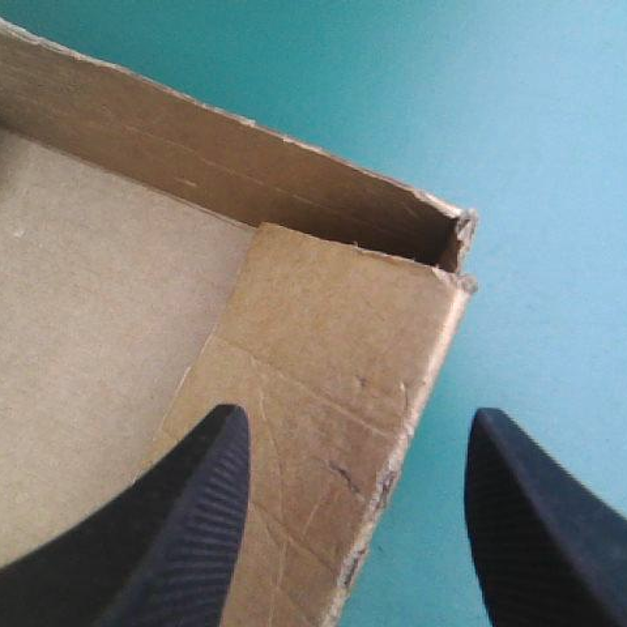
The box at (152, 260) is on the left or the right of the end effector? Left.
Distance of the box from the lens? 286 mm.
